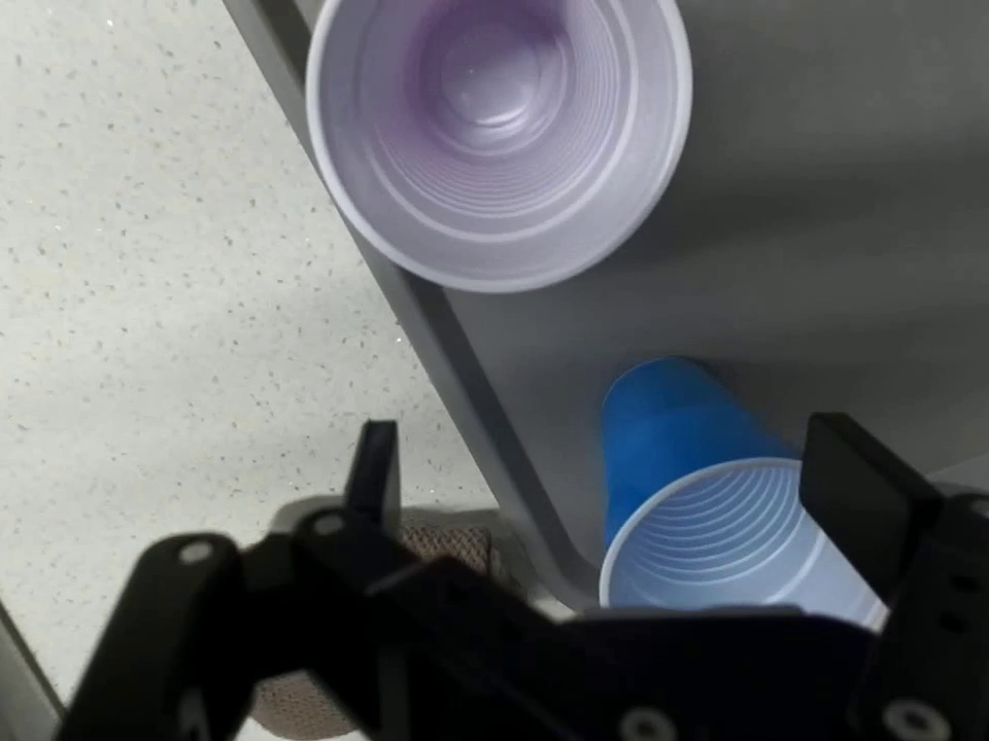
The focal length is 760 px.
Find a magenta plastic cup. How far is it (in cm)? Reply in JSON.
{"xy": [501, 106], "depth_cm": 29.2}
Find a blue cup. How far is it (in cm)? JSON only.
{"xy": [716, 543], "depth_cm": 26.0}
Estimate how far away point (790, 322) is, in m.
0.327
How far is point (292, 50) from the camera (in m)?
0.282
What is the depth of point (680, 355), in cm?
33.5
